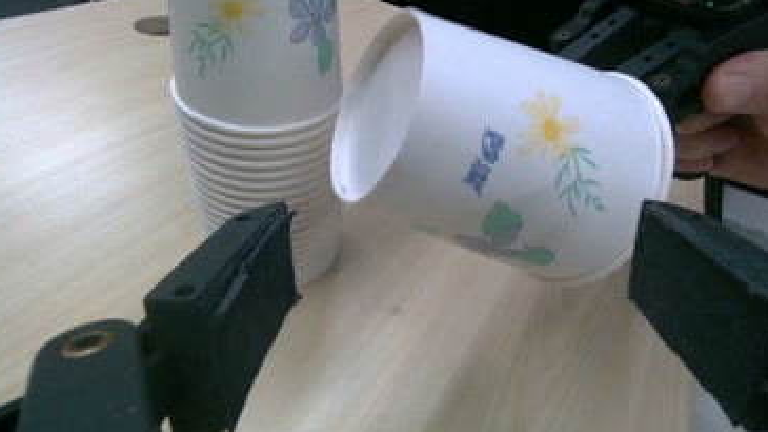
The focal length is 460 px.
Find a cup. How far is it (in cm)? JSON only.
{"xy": [503, 144], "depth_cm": 11.3}
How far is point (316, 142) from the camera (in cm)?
19.2
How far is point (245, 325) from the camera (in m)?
0.07
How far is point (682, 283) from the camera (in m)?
0.08
